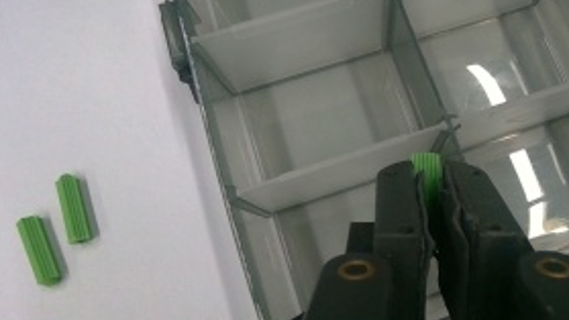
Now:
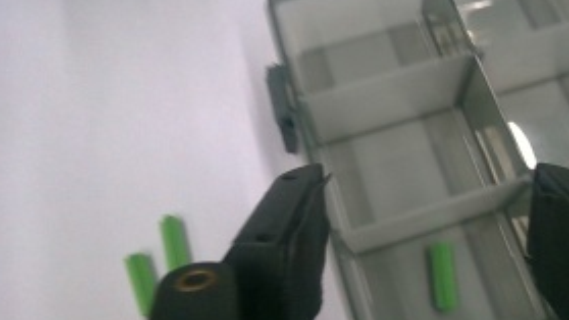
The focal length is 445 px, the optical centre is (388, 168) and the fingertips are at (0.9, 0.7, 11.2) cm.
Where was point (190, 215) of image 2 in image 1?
[91, 174]
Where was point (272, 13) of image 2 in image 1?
out of view
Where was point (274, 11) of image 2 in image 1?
out of view
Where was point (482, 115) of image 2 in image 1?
[407, 55]
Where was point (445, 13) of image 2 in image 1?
out of view
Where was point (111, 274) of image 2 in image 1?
[4, 238]
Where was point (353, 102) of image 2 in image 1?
[261, 44]
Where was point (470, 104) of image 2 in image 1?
[397, 45]
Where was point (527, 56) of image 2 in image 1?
out of view
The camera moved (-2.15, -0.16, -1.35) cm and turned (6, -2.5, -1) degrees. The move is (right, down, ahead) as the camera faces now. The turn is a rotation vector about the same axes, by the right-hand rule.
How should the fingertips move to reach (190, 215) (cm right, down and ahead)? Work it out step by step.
In image 1: (91, 174)
Lens distortion: small
Corrected for the turn = (91, 174) rotated by (-6, 2.5, 1) degrees = (116, 215)
Parallax in x = 116 − 190 = -74 px
Pixels from centre = 116 − 388 = -272 px
Depth = (focal length × move right − pixels from centre × move ahead) / parallax = (445 × (-2.15) − (-272) × (-1.35)) / (-74) = (-956.75 − 367.2) / (-74) = -1323.95 / (-74) = 17.9 cm
Right of the camera = (x − centre x) × depth / focal length = (190 − 388) × 17.9 / 445 = -8.0 cm
Down from the camera = (y − centre y) × depth / focal length = (215 − 168) × 17.9 / 445 = 1.9 cm
Offset = (right, down, depth) − fingertips = (-8.0, 1.9, 17.9) − (0.9, 0.7, 11.2) = (-8.9, 1.2, 6.7) cm
Would closing now pinch that exact spot? no
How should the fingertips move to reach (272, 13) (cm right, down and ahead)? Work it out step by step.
In image 1: out of view, so can't triangulate
Depth ≈ 16.0 cm
Right of the camera = (x − centre x) × depth / focal length = (272 − 388) × 16.0 / 445 = -4.2 cm
Down from the camera = (y − centre y) × depth / focal length = (13 − 168) × 16.0 / 445 = -5.6 cm
Offset = (right, down, depth) − fingertips = (-4.2, -5.6, 16.0) − (0.9, 0.7, 11.2) = (-5.1, -6.3, 4.8) cm
Would closing now pinch that exact spot? no
